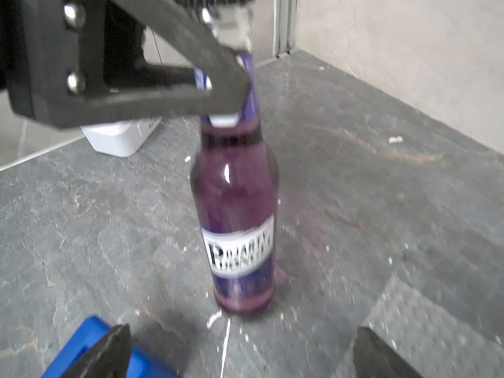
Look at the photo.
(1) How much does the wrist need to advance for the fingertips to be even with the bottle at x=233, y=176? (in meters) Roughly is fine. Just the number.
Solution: 0.05
